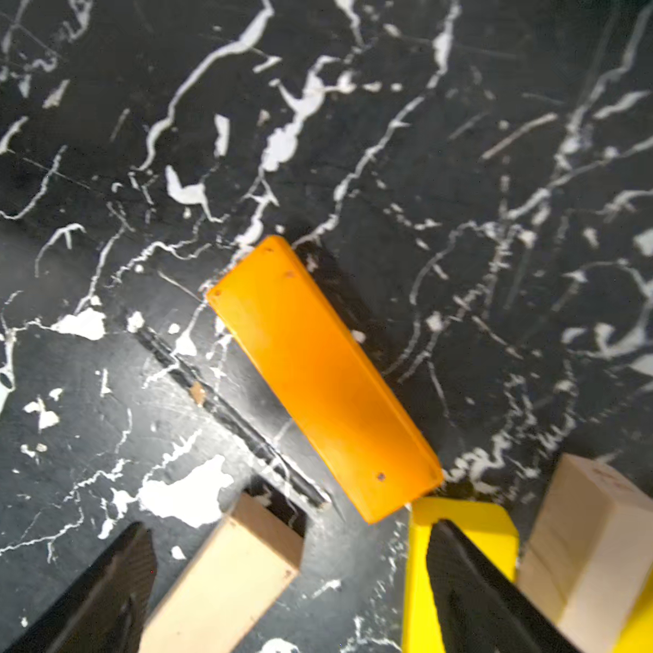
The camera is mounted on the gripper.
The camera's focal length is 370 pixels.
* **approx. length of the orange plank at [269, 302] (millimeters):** 85
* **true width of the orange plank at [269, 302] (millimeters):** 29
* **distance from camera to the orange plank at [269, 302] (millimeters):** 108
